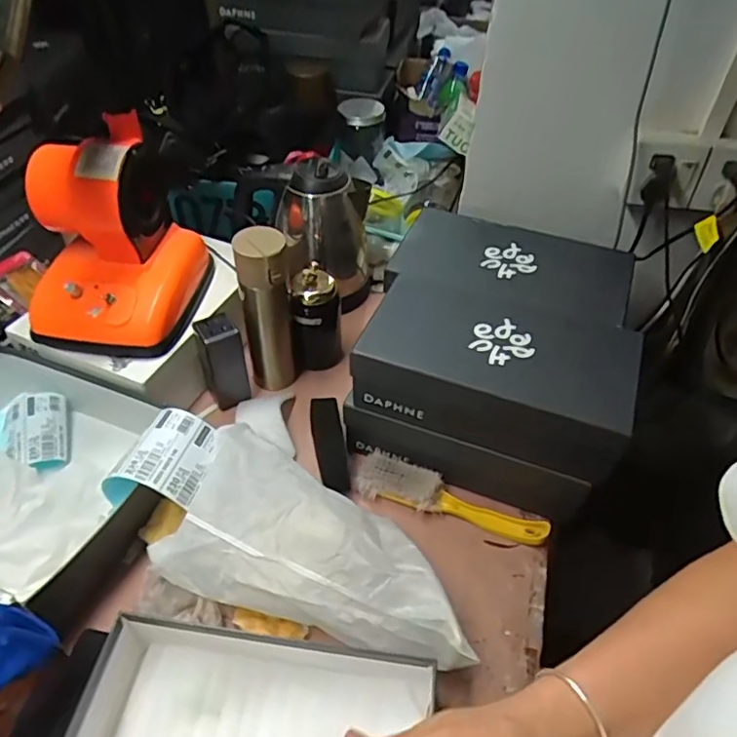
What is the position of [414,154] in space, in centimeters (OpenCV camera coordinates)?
(9.6, -44.2, 120.2)

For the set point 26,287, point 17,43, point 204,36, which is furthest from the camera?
point 204,36

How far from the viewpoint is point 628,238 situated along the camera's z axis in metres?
0.802

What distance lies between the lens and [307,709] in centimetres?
54.9

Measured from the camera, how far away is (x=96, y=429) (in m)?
0.763

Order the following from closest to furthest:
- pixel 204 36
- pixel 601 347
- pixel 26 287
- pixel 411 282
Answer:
pixel 601 347 < pixel 411 282 < pixel 26 287 < pixel 204 36

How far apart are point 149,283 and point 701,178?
72.5 centimetres

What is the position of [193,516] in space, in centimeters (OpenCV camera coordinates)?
(-18.1, 15.3, 60.2)

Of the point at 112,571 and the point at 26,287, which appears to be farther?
the point at 26,287

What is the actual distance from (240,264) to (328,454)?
10.86 inches

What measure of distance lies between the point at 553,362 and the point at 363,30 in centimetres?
77.7

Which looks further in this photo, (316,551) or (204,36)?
(204,36)

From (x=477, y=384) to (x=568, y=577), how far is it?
3.224 feet

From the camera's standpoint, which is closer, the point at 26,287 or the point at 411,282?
the point at 411,282

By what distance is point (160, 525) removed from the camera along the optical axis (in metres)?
0.670

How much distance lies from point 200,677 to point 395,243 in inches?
28.28

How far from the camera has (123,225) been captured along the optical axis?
2.246 ft

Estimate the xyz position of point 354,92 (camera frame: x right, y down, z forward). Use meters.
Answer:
(-0.027, -0.522, 1.098)

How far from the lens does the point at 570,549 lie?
135.8 centimetres

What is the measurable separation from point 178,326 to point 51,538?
28.7 centimetres

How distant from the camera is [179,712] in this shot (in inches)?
21.45

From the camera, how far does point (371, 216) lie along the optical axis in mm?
1076

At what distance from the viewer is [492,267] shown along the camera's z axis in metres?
0.758
